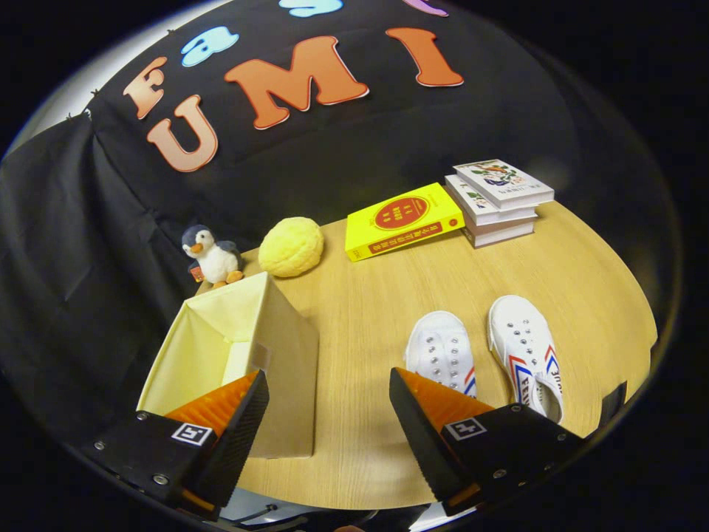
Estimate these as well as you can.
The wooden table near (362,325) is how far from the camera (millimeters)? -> 396mm
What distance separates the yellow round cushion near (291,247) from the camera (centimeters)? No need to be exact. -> 51cm
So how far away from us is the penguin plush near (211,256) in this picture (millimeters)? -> 616mm
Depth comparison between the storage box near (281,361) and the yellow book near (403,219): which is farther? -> The yellow book
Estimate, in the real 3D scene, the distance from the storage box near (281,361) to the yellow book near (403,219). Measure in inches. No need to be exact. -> 16in
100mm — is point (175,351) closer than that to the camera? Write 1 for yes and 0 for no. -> 0
